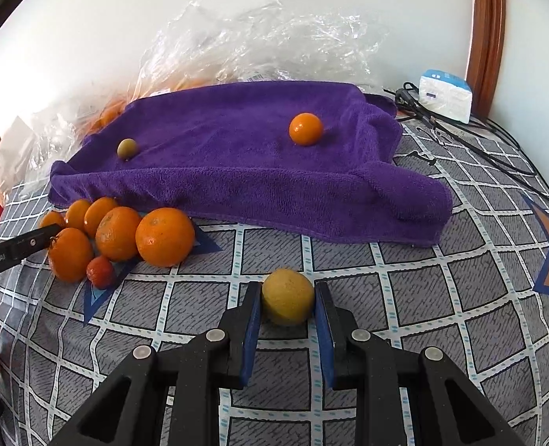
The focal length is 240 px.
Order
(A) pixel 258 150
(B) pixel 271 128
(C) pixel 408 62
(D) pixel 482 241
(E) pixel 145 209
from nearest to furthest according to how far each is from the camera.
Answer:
(D) pixel 482 241
(E) pixel 145 209
(A) pixel 258 150
(B) pixel 271 128
(C) pixel 408 62

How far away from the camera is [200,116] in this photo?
0.967ft

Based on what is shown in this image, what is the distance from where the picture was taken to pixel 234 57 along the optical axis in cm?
34.0

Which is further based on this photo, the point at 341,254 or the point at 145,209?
the point at 145,209

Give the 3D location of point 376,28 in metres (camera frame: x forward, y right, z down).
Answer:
(0.271, 0.158, -0.316)

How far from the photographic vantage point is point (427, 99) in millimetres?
284

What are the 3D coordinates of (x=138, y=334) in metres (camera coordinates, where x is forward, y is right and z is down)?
(0.114, -0.080, 0.064)

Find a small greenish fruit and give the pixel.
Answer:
(127, 148)

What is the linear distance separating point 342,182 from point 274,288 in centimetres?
6.9

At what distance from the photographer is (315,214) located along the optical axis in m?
0.143

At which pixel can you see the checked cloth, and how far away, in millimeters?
(401,294), 116 millimeters

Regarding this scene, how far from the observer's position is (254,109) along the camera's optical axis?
0.289 meters

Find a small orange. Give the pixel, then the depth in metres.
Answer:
(306, 129), 0.202 metres

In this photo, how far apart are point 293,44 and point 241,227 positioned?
1.059 ft

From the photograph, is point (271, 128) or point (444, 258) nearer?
point (444, 258)

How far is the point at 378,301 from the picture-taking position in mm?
117

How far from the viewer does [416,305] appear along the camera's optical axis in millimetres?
110

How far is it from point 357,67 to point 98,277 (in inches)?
16.77

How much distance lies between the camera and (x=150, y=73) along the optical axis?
13.56 inches

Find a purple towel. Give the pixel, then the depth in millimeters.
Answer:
[244, 172], 144 millimeters

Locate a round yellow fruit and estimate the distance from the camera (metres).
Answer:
(288, 302), 0.101 metres

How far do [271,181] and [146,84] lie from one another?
15.34 inches
